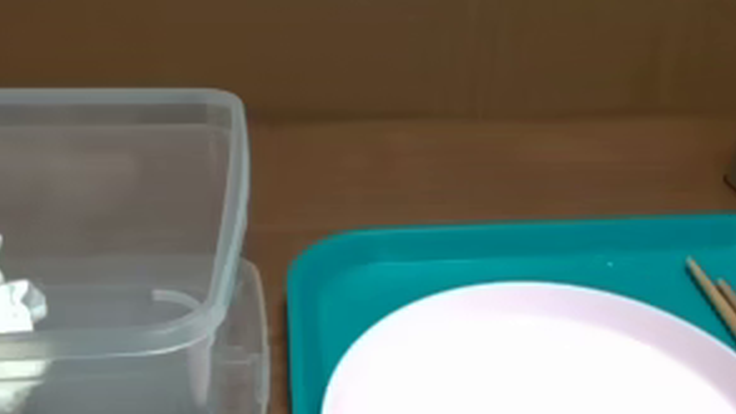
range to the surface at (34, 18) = 22 in
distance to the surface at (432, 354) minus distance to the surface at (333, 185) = -7 in
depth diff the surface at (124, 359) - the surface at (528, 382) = -5 in
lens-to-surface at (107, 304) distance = 16 in
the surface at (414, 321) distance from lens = 14 in
